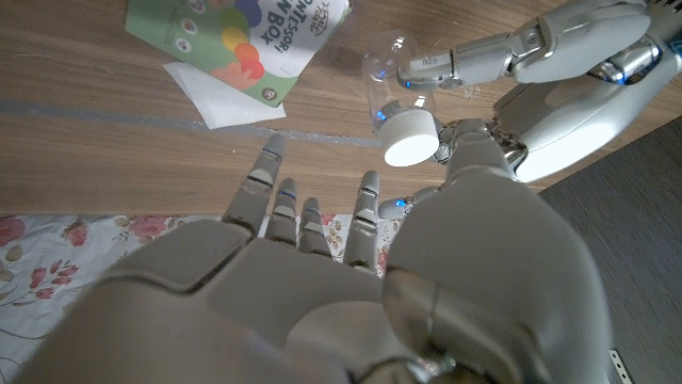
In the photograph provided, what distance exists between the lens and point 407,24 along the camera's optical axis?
255mm

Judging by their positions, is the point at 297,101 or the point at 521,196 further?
the point at 297,101

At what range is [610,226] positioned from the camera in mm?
1424

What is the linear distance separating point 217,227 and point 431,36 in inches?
11.87

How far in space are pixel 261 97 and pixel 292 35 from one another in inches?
2.07

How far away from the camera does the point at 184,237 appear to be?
68 mm

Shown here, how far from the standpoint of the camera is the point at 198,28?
14.4 centimetres

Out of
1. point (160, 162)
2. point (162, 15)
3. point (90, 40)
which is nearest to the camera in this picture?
point (162, 15)

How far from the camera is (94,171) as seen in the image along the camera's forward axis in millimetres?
355

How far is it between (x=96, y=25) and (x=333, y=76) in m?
0.22

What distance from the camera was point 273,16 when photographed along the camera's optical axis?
0.14m

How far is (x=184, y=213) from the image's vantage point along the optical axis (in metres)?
0.50

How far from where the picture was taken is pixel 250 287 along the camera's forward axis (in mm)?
60

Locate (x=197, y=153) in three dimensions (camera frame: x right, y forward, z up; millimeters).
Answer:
(-224, 359, 66)

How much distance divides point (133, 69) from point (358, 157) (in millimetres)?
314

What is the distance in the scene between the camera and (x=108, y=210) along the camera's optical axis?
0.44 meters

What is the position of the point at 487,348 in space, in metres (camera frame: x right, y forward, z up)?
(0.027, 0.045, -0.026)

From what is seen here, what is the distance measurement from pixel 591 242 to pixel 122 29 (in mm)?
2196

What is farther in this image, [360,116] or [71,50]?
[360,116]

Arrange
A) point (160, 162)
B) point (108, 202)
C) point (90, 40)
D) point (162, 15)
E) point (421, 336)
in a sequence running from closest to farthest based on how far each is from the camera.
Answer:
1. point (421, 336)
2. point (162, 15)
3. point (90, 40)
4. point (160, 162)
5. point (108, 202)

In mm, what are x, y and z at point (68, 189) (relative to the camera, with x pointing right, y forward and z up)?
(-439, 376, 16)

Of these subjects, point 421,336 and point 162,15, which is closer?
point 421,336

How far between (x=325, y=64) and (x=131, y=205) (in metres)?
0.44
